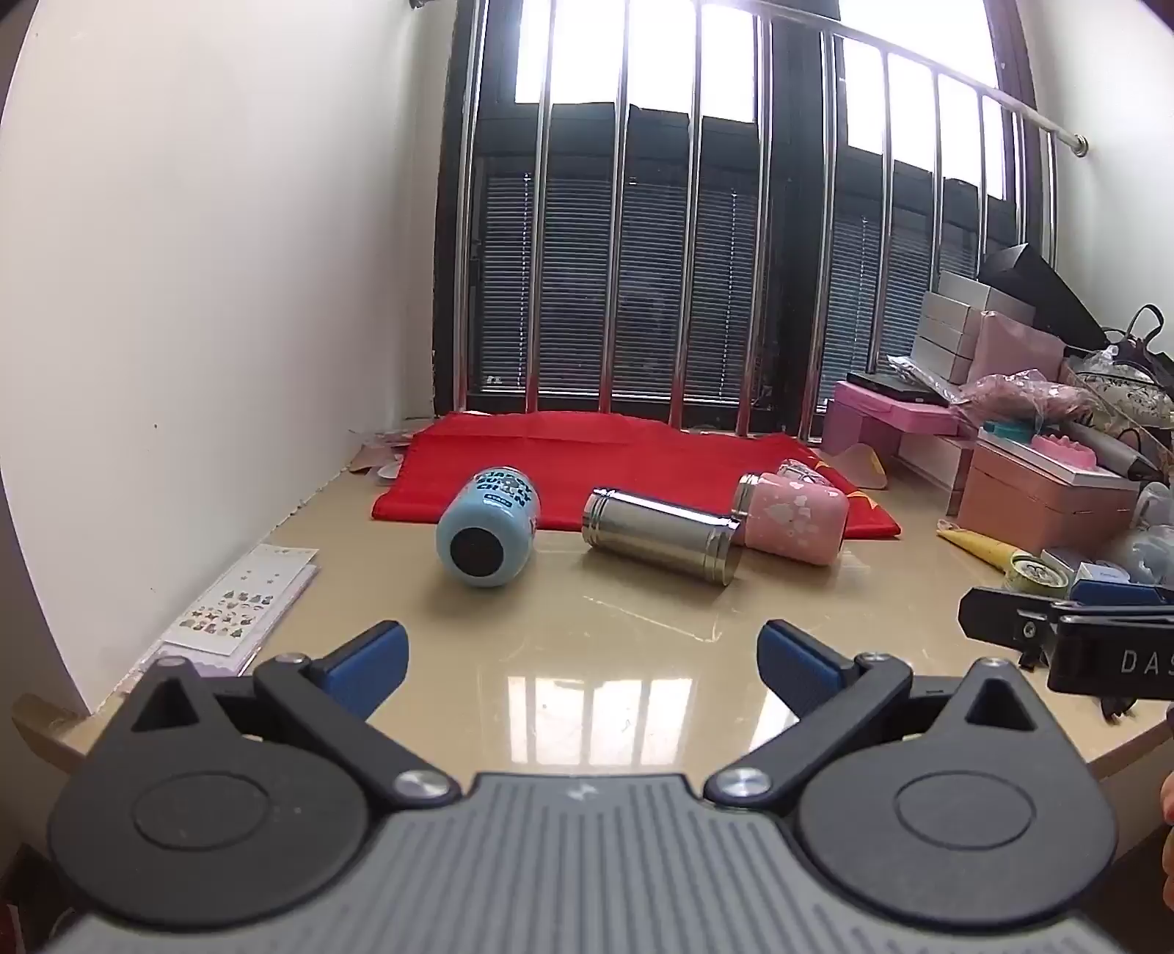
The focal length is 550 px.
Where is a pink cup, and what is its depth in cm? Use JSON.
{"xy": [792, 518], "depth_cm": 51.6}
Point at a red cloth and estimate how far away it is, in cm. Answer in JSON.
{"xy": [572, 452], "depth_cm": 74.8}
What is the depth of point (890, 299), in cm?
96.7
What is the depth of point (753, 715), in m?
0.341
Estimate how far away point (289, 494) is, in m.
0.603
